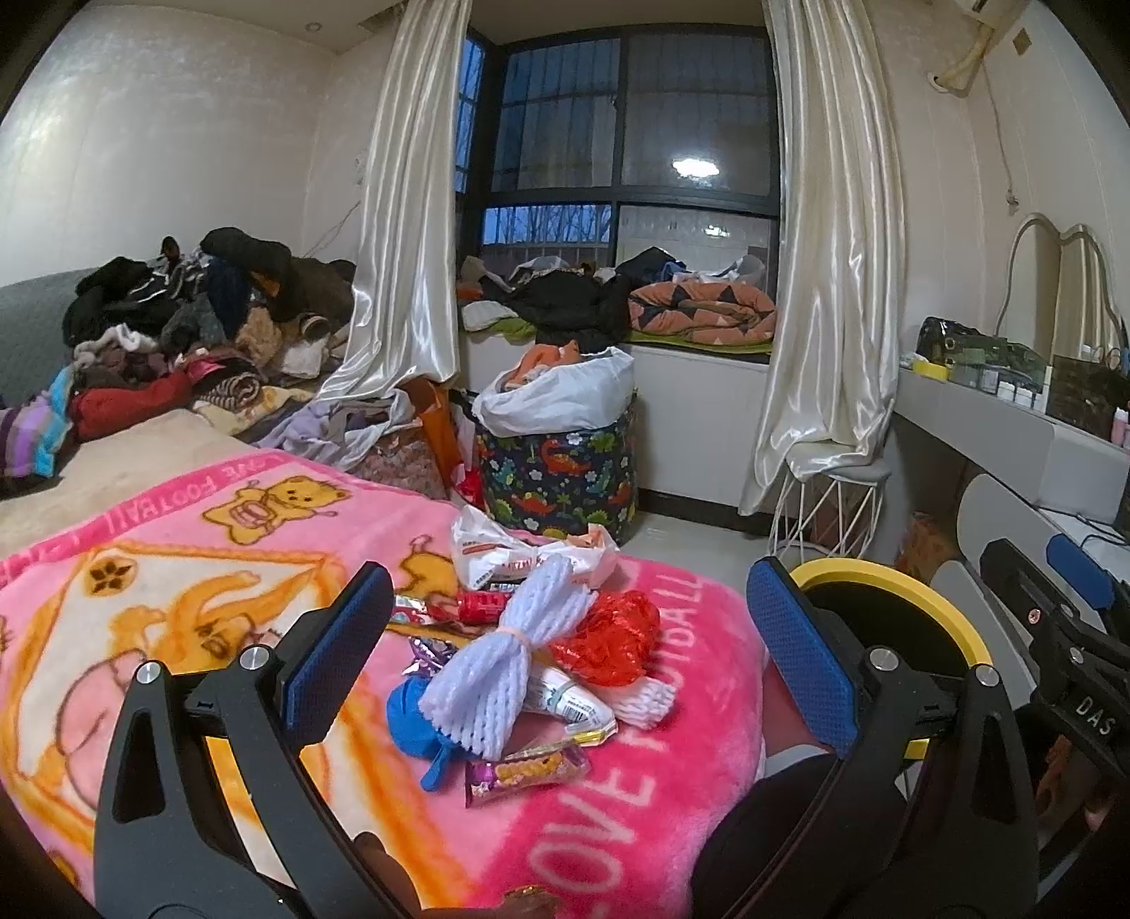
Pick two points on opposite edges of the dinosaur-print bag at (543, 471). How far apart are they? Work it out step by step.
Physical size ≈ 49.3 cm
Edges: (482, 474), (635, 469)
Size in pixels = sqrt((635 - 482)^2 + (474 - 469)^2) = 153 px
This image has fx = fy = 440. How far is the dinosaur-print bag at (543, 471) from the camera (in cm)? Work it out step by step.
Distance = focal length * physical size / size in pixels = 440 * 49.3 / 153 = 141.8 cm
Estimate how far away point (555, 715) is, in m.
0.253
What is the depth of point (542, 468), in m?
1.271
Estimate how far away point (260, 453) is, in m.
0.697
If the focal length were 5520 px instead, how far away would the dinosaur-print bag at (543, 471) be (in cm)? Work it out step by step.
Distance = focal length * physical size / size in pixels = 5520 * 49.3 / 153 = 1778.7 cm
